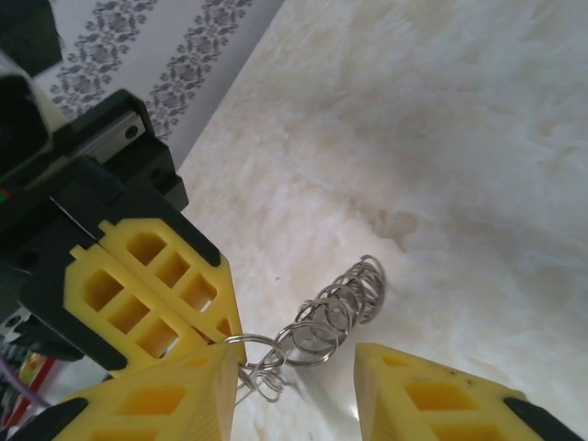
Input: Give me the depth of the spot at (x=201, y=283).
(A) 12.8 centimeters (B) 5.9 centimeters
Output: A
Input: Is the spot at (x=192, y=175) nearer the camera than the spot at (x=283, y=177), or is it the reverse?
(A) the spot at (x=283, y=177) (B) the spot at (x=192, y=175)
Output: A
Input: How much distance separates the camera from the spot at (x=202, y=229)?
(A) 51.0 centimeters (B) 111.8 centimeters (C) 244.8 centimeters
Output: A
Input: How far is the spot at (x=217, y=313) from me, looking through this camera?
(A) 5.6 centimeters (B) 12.3 centimeters (C) 58.7 centimeters (D) 26.8 centimeters
Output: B
Input: Who's closer to the camera, the spot at (x=40, y=48) or the spot at (x=159, y=170)?
(A) the spot at (x=159, y=170) (B) the spot at (x=40, y=48)
Output: B
